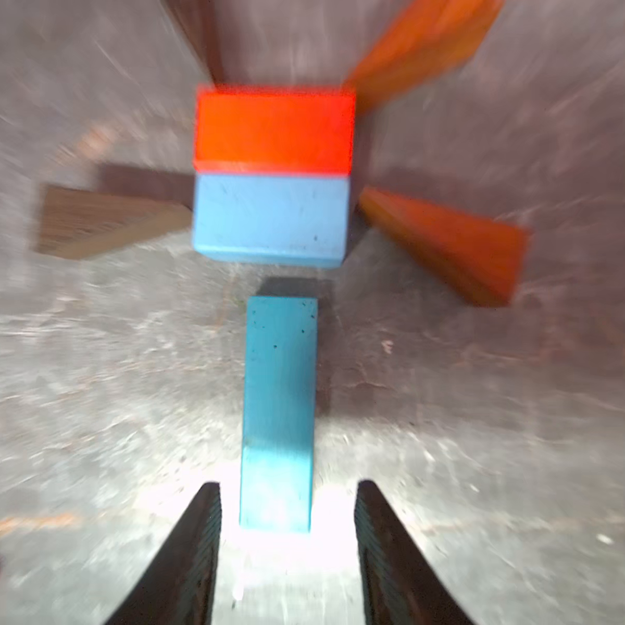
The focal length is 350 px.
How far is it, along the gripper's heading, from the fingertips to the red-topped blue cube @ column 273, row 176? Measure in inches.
around 2.9 inches
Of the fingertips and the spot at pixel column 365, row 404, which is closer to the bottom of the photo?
the fingertips
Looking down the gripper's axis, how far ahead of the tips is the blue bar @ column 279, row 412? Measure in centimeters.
around 4.8 centimeters
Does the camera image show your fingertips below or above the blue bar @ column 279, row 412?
below
